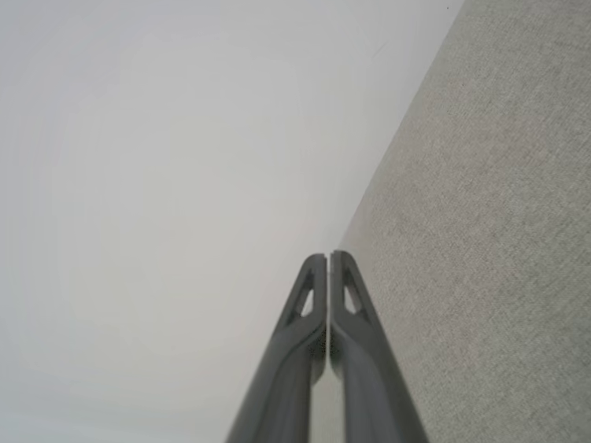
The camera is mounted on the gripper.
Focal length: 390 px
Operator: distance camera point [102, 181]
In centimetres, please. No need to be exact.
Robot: 57 cm
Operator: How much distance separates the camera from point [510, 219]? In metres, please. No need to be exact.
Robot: 0.20 m
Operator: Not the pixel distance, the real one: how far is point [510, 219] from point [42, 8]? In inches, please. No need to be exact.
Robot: 21 in
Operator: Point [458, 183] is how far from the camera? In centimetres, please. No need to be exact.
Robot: 25 cm
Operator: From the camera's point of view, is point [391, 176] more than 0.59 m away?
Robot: No
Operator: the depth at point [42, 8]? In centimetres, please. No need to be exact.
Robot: 45 cm
